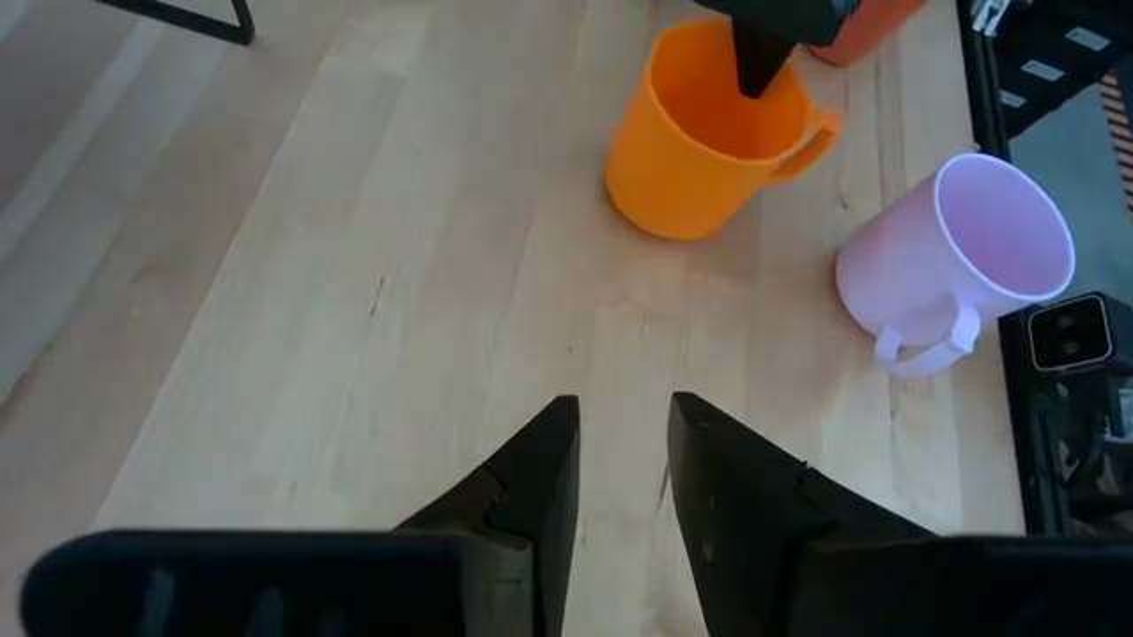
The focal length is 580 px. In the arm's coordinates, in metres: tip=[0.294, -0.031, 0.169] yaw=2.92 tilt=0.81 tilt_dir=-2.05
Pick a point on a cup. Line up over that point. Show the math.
Cup: pixel (917, 248)
Spot straight below the gripper: (494, 521)
Gap right in the picture ≈ 0.206 m
Gap up in the picture ≈ 0.135 m
Picture right, in the arm's axes = (cos(yaw), sin(yaw)) = (cos(2.92), sin(2.92)) = (-0.976, 0.220)
Picture up, in the arm's axes = (-sin(yaw), cos(yaw)) = (-0.220, -0.976)
Move = gap right · picture right + gap up · picture up = 0.206 · (-0.976, 0.220) + 0.135 · (-0.220, -0.976) = (-0.231, -0.086) m
New position = tip + move = (0.294, -0.031) + (-0.231, -0.086) = (0.063, -0.117) m
Length of the move = √((-0.231)² + (-0.086)²) = 0.246 m
Already lined up (within 0.02 m)? 0.246 ≥ 0.02, so no
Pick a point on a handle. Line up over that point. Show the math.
Handle: pixel (953, 347)
Spot straight below the gripper: (494, 521)
Gap right in the picture ≈ 0.214 m
Gap up in the picture ≈ 0.079 m
Picture right, in the arm's axes = (cos(yaw), sin(yaw)) = (cos(2.92), sin(2.92)) = (-0.976, 0.220)
Picture up, in the arm's axes = (-sin(yaw), cos(yaw)) = (-0.220, -0.976)
Move = gap right · picture right + gap up · picture up = 0.214 · (-0.976, 0.220) + 0.079 · (-0.220, -0.976) = (-0.226, -0.030) m
New position = tip + move = (0.294, -0.031) + (-0.226, -0.030) = (0.068, -0.061) m
Length of the move = √((-0.226)² + (-0.030)²) = 0.228 m
Already lined up (within 0.02 m)? 0.228 ≥ 0.02, so no
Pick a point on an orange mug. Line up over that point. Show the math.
Orange mug: pixel (710, 153)
Spot straight below the gripper: (494, 521)
Gap right in the picture ≈ 0.080 m
Gap up in the picture ≈ 0.156 m
Picture right, in the arm's axes = (cos(yaw), sin(yaw)) = (cos(2.92), sin(2.92)) = (-0.976, 0.220)
Picture up, in the arm's axes = (-sin(yaw), cos(yaw)) = (-0.220, -0.976)
Move = gap right · picture right + gap up · picture up = 0.080 · (-0.976, 0.220) + 0.156 · (-0.220, -0.976) = (-0.112, -0.135) m
New position = tip + move = (0.294, -0.031) + (-0.112, -0.135) = (0.182, -0.166) m
Length of the move = √((-0.112)² + (-0.135)²) = 0.175 m
Already lined up (within 0.02 m)? 0.175 ≥ 0.02, so no
